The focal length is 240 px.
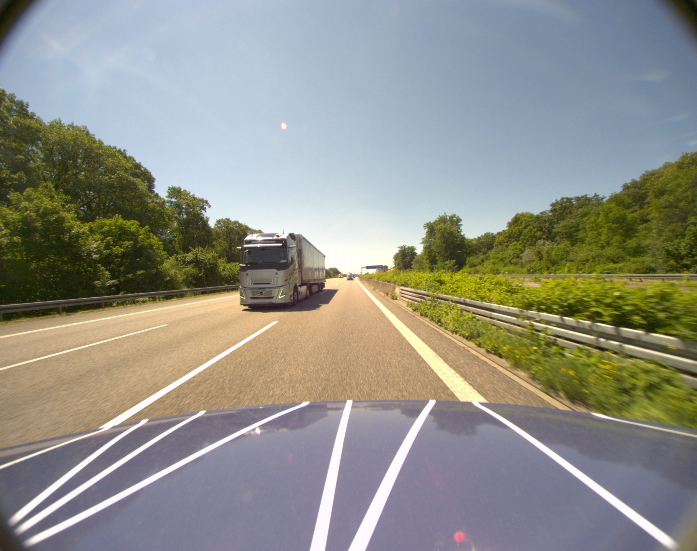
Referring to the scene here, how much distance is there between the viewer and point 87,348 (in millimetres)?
6214

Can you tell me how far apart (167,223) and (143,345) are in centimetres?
7436

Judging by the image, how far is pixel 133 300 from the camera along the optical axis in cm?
1569

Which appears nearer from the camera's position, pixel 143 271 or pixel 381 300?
pixel 381 300

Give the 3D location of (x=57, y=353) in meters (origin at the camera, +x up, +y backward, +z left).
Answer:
(-1.78, -5.80, 6.92)

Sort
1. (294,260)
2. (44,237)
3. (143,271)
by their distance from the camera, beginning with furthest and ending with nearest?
(143,271) > (44,237) > (294,260)

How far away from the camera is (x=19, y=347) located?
21.4ft

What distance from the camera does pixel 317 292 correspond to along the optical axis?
22193 mm

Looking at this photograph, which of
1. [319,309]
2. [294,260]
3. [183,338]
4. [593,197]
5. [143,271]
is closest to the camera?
[183,338]

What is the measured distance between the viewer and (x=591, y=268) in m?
25.5

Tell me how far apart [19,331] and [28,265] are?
1002 cm

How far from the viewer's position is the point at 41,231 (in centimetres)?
1416

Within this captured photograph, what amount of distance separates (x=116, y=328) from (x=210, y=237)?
192 ft

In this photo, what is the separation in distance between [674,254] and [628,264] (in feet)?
11.3

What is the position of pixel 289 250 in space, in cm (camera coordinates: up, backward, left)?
(136, -1195, 294)

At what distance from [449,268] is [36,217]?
215 ft

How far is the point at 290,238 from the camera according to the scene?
498 inches

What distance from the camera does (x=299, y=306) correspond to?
13.6 metres

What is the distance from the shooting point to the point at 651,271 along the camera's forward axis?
20715 mm

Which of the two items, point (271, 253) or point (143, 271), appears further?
point (143, 271)

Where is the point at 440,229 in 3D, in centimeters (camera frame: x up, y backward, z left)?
(1329, -6712, -2478)

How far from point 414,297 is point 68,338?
39.5 feet

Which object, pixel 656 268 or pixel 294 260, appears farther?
pixel 656 268
